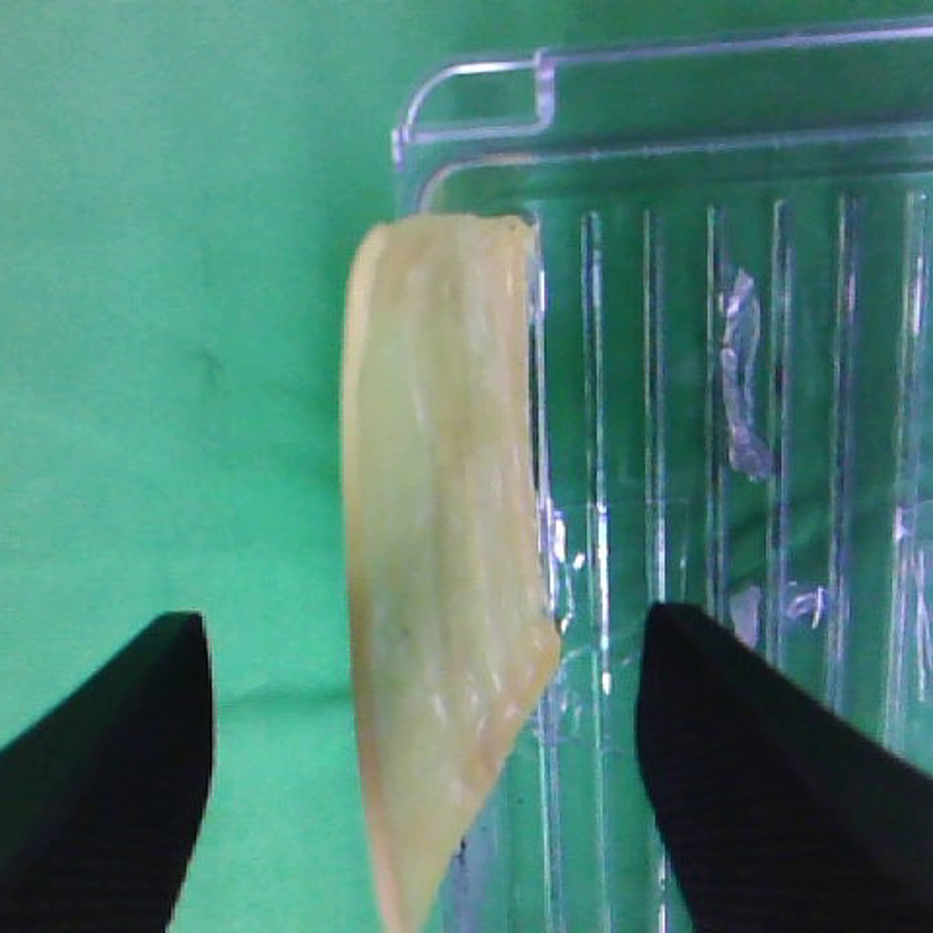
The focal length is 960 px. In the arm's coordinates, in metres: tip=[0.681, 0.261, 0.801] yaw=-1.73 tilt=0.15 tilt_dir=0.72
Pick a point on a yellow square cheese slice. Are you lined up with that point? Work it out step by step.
Yellow square cheese slice: at (444, 488)
Spot straight below the gripper: (422, 656)
Gap right in the picture: about 0.001 m
Gap up in the picture: about 0.017 m
Picture right, in the arm's axes = (cos(yaw), sin(yaw)) = (cos(-1.73), sin(-1.73)) = (-0.159, -0.987)
Picture up, in the arm's axes = (-sin(yaw), cos(yaw)) = (0.987, -0.159)
Move = gap right * picture right + gap up * picture up = 0.001 * (-0.159, -0.987) + 0.017 * (0.987, -0.159) = (0.017, -0.004) m
Target = tip + move = (0.681, 0.261) + (0.017, -0.004) = (0.698, 0.257) m
Distance to move = sqrt(0.017^2 + (-0.004)^2) = 0.017 m
Lined up (within 0.02 m)? 0.017 < 0.02, so yes
